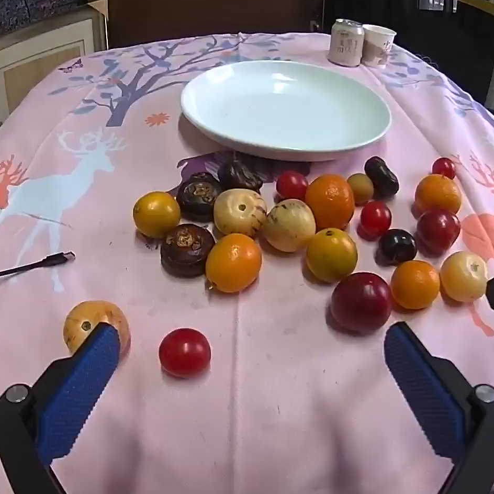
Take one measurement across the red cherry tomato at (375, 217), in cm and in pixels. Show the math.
Physical span ≈ 3.1 cm
Edge pixels: (375, 200), (375, 238)
Span in pixels = 238 - 200 = 38 px
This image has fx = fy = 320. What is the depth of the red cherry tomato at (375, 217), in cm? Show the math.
Depth = focal length × physical span / span in pixels = 320 × 3.1 / 38 = 26.1 cm
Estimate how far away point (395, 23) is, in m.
1.027
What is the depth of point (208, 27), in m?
1.081
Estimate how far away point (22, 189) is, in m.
0.291
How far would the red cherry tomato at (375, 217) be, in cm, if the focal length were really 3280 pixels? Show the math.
Depth = focal length × physical span / span in pixels = 3280 × 3.1 / 38 = 267.6 cm
